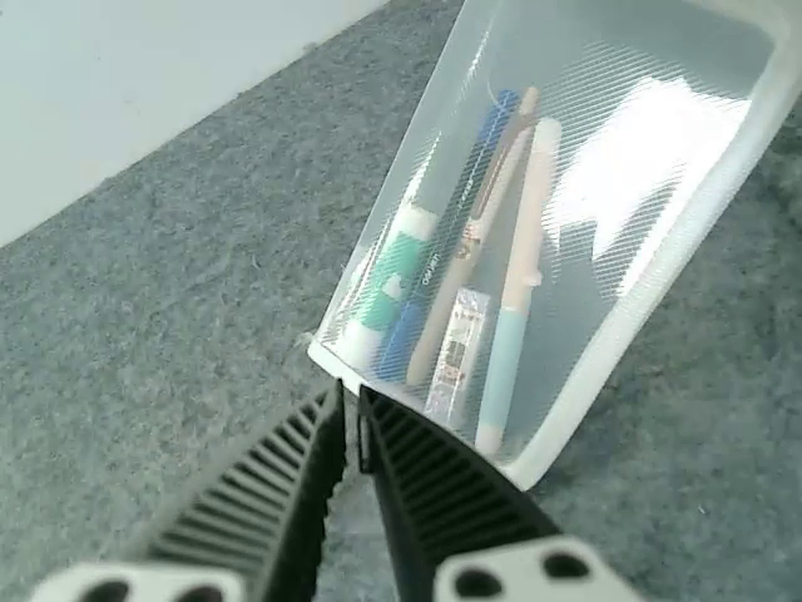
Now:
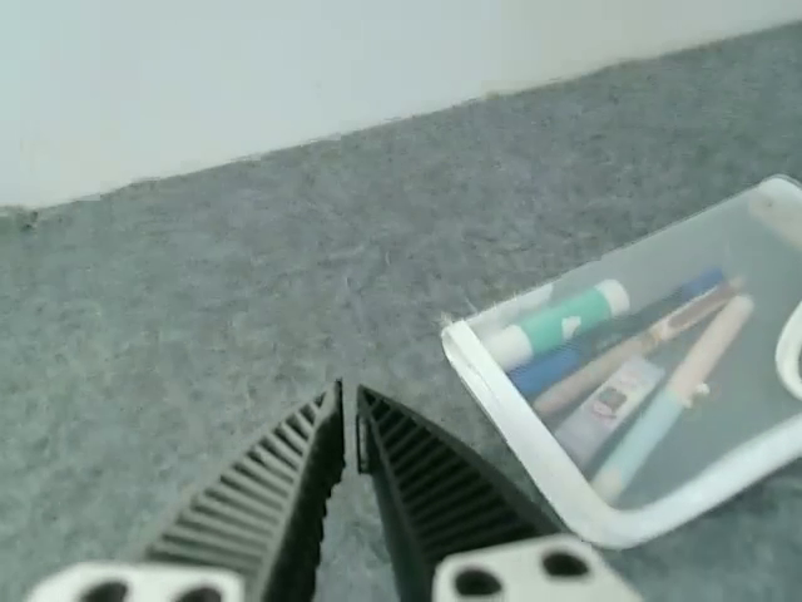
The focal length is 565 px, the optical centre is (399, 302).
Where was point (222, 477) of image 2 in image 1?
on the gripper
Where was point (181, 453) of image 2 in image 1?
[115, 530]
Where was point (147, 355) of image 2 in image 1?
[48, 443]
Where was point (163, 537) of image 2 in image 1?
on the gripper
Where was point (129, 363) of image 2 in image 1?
[33, 456]
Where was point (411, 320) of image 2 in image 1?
[294, 319]
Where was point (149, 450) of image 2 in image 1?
[82, 537]
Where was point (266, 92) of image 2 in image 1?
[74, 123]
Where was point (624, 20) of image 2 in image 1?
out of view
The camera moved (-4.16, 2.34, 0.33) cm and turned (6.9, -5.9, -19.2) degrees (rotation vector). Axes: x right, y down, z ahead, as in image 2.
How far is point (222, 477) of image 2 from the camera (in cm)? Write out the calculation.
Same point in image 1: it moves with the camera, so can't triangulate
Depth ≈ 9.5 cm
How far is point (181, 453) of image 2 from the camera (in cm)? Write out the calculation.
Same point in image 1: (115, 530)
Lens distortion: small
Corrected for the turn = (115, 530) rotated by (-6.9, 5.9, 19.2) degrees = (104, 499)
Shift in x = 104 - 181 = -77 px
Pixels from centre = 104 - 399 = -295 px
Depth = (focal length · move right - pixels from centre · move ahead) / shift = (565 · (-4.16) - (-295) · 0.33) / (-77) = (-2350.4 - (-97.35)) / (-77) = -2253.05 / (-77) = 29.3 cm
